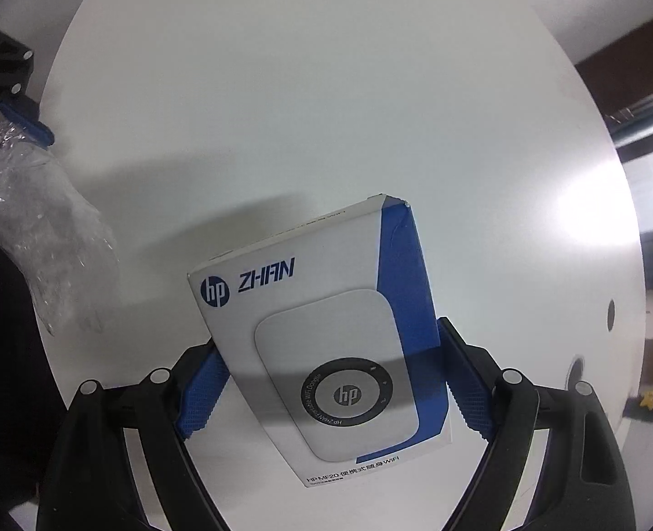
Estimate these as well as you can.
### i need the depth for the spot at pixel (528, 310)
23.5 cm.

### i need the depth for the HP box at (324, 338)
10.9 cm.

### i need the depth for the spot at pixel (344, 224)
10.3 cm.

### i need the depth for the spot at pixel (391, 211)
10.3 cm.

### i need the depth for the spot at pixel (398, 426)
12.2 cm.

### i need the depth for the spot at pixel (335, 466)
12.2 cm.

